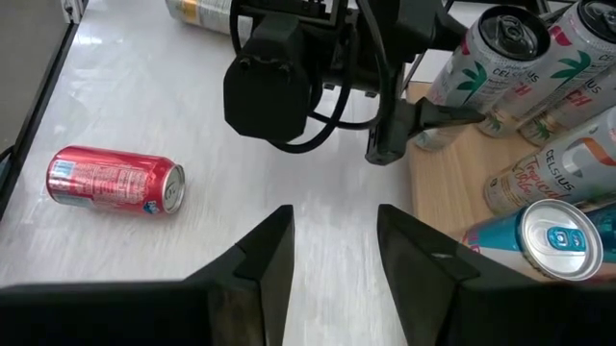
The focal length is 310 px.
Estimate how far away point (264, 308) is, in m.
0.061
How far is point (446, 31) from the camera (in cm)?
27.0
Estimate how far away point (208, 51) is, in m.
0.463
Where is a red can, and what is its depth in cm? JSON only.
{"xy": [99, 178], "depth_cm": 31.1}
